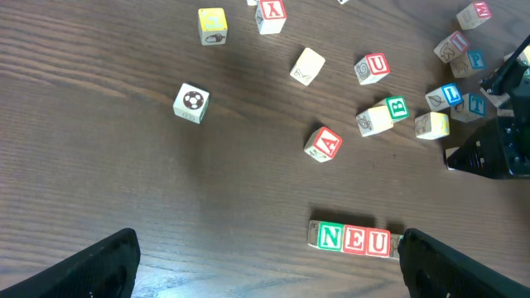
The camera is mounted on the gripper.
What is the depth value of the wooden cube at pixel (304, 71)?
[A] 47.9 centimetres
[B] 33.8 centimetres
B

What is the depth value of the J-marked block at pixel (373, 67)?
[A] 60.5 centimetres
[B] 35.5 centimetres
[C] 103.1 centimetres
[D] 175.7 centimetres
B

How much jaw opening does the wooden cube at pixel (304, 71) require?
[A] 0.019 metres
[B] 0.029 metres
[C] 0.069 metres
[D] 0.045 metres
B

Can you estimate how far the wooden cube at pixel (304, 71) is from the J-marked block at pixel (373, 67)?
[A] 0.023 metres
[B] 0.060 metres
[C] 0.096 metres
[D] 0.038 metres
C

